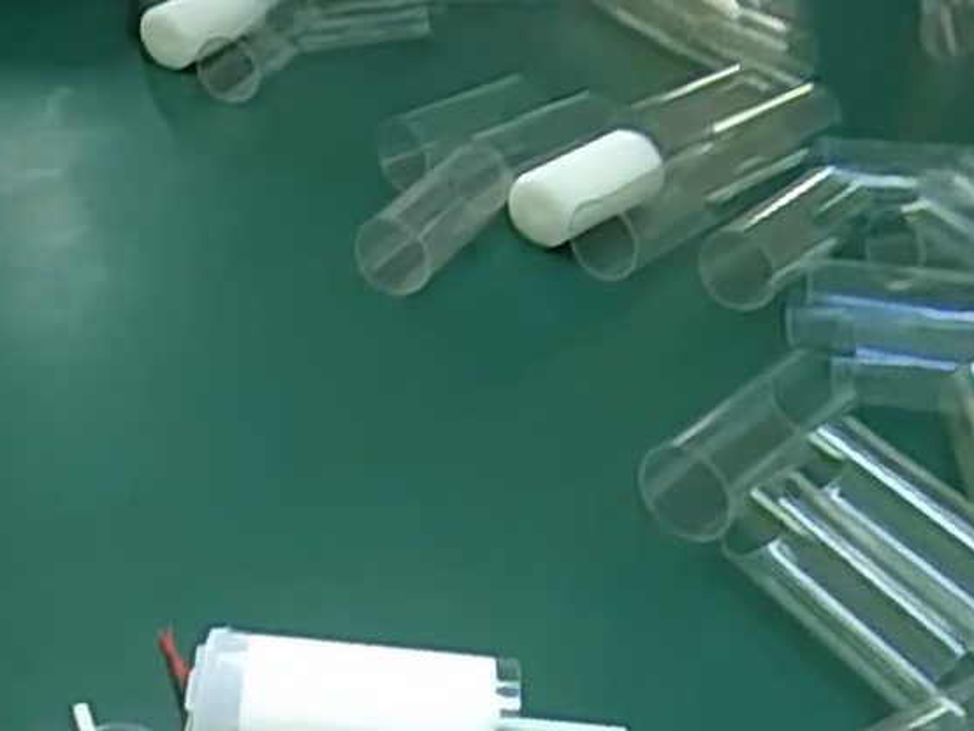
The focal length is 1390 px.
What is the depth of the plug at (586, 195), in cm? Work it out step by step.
Edge pixels: (513, 224), (659, 151)
Real span ~ 4.3 cm
Span in pixels = sqrt((659 - 513)**2 + (224 - 151)**2) = 163 px
Depth = focal length * real span / span in pixels = 1390 * 4.3 / 163 = 36.7 cm
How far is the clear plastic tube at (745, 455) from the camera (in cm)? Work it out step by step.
Edge pixels: (824, 354), (656, 523)
Real span ~ 4.9 cm
Span in pixels = sqrt((824 - 656)**2 + (523 - 354)**2) = 238 px
Depth = focal length * real span / span in pixels = 1390 * 4.9 / 238 = 28.6 cm
